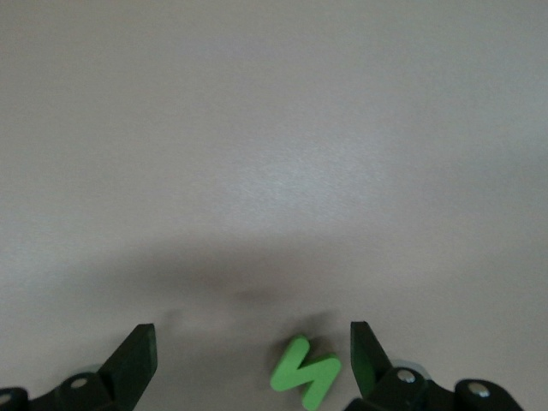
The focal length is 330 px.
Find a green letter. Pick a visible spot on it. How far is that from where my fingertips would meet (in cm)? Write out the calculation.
Where the fingertips would meet: pixel (254, 327), depth ≈ 16.4 cm
Green letter: pixel (306, 373), depth ≈ 17.2 cm
Forward = object depth − fingertip depth = 17.2 − 16.4 = 0.8 cm
Right of the fingertips ≈ 2.6 cm
Down from the fingertips ≈ 2.7 cm
Distance = √(forward² + right² + down²) = √(0.8² + 2.6² + 2.7²) = 3.8 cm
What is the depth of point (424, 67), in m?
0.181
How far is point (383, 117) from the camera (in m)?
0.180
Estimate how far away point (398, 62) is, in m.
0.181
